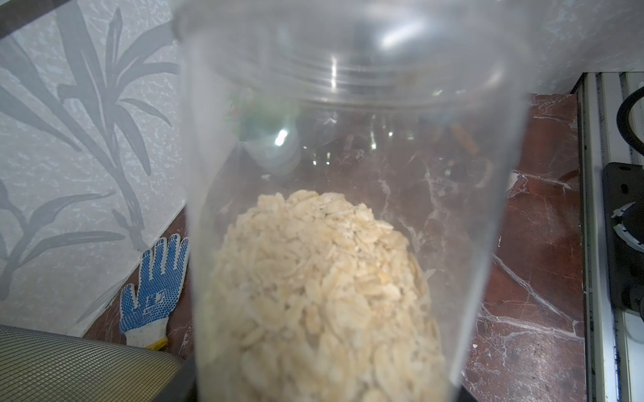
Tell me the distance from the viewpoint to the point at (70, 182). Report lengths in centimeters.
40.4cm
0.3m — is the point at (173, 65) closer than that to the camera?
no
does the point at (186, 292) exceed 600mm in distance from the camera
no
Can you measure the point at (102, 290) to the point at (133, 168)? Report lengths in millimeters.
251mm
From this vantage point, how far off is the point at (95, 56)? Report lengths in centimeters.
39.7cm
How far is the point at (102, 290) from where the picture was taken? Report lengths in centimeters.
47.6cm
